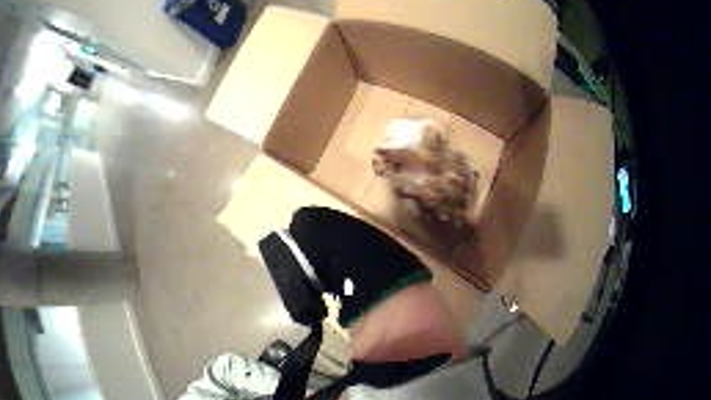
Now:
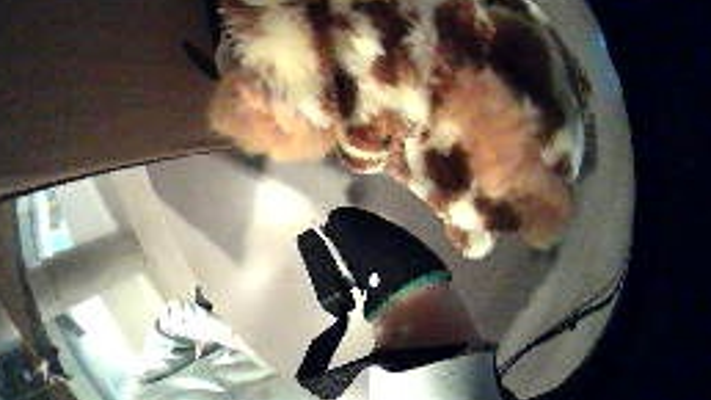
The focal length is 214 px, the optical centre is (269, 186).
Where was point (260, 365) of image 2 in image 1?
out of view
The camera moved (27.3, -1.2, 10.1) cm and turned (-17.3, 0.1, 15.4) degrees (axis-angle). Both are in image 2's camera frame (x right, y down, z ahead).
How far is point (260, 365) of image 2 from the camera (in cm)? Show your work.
Match in image 1: out of view, so can't triangulate
Depth by eye ~ 40.3 cm
